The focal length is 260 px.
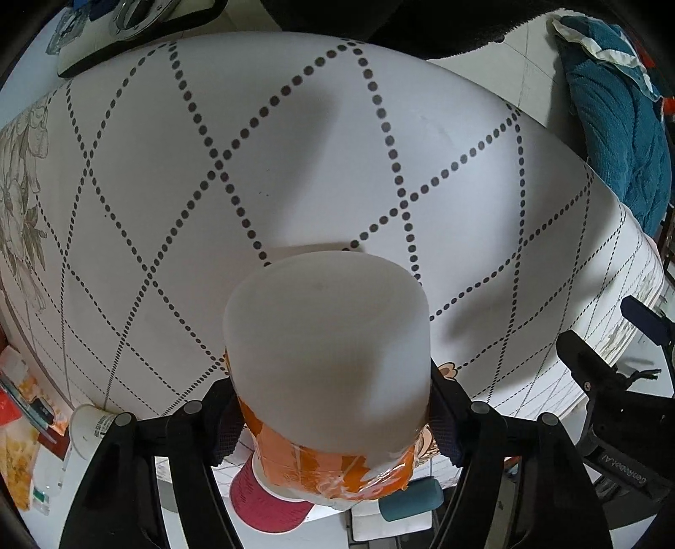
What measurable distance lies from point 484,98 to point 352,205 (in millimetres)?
75

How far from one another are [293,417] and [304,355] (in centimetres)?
2.1

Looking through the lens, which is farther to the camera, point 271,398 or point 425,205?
point 425,205

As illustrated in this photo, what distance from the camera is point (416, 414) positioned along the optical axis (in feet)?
0.263

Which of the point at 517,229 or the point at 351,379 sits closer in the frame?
the point at 351,379

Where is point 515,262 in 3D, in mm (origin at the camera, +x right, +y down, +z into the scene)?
(101, -13, 120)

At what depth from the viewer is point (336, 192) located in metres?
0.096

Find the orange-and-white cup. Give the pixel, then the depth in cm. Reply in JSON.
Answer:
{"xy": [325, 363], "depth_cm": 6.9}

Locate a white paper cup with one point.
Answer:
(91,431)

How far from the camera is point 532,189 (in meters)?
0.095

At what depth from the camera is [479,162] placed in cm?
8.9

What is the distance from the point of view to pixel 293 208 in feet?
0.323

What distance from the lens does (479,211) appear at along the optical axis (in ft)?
0.336

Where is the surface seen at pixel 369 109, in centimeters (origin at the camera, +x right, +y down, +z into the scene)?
(1.2, -6.4, 7.8)

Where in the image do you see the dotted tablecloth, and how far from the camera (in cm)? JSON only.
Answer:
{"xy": [295, 169], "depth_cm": 9.0}

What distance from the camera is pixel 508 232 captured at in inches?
4.28

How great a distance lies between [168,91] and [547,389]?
41.8 centimetres

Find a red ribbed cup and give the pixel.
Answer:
[266,503]

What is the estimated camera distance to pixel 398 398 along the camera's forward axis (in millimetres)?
73
